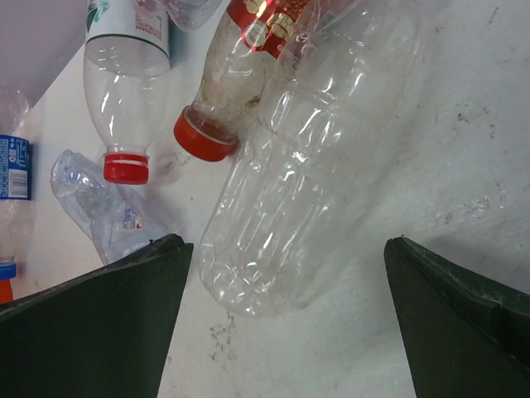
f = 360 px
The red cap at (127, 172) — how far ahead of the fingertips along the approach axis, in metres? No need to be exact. 0.10m or so.
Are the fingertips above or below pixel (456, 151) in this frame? In the frame, the fingertips are below pixel (456, 151).
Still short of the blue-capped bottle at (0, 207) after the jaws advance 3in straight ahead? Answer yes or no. yes
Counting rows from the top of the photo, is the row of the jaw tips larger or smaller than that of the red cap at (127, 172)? The row number is larger for the jaw tips.
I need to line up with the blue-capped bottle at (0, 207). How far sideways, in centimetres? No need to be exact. Should be 34cm to the left.
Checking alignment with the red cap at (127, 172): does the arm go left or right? Left!
